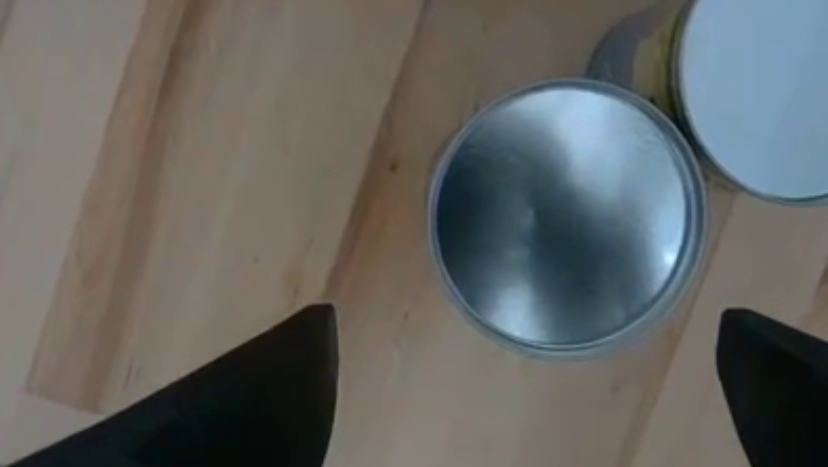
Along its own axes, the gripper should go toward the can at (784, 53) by 6.5 cm right and 3.9 cm up.
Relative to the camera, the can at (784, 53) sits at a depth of 16.6 cm.
